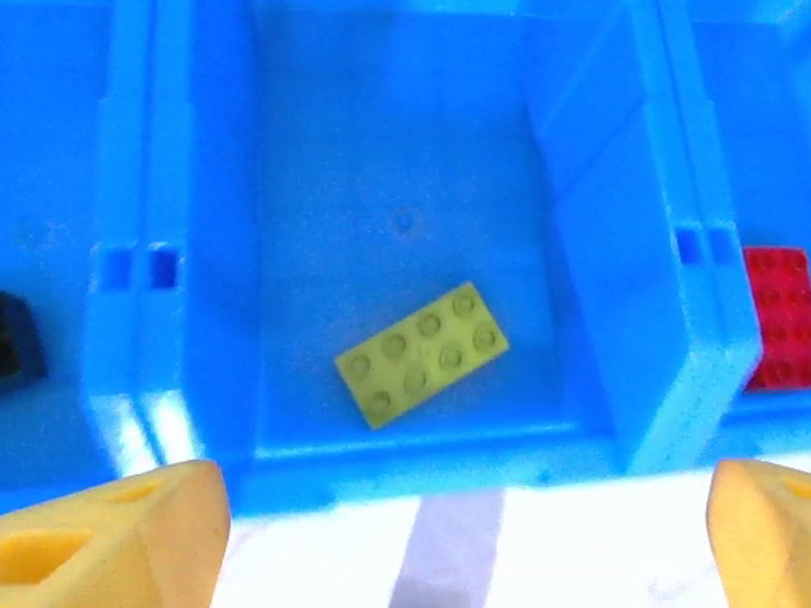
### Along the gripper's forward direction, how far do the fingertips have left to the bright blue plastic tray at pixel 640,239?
~11.6 centimetres.

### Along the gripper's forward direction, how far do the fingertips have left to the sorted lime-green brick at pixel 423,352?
~14.2 centimetres.

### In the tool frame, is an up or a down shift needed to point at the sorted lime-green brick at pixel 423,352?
Down.

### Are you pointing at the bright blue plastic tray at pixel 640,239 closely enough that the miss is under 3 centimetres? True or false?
False.

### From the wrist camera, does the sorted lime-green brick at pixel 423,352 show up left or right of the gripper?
Left.

